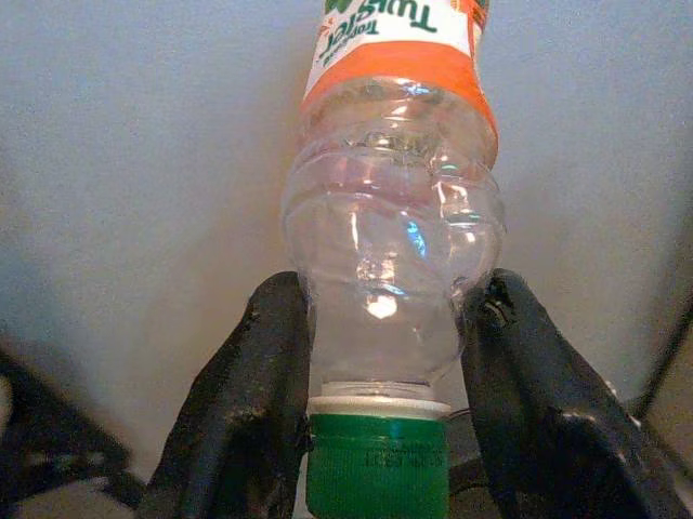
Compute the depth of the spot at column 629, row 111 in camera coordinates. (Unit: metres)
0.38
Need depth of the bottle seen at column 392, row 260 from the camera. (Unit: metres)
0.08
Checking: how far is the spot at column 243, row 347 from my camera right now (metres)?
0.07
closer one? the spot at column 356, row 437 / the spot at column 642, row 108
spot at column 356, row 437
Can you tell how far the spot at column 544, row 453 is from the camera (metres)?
0.06
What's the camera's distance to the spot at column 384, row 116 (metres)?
0.10
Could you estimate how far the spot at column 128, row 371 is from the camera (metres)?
0.39
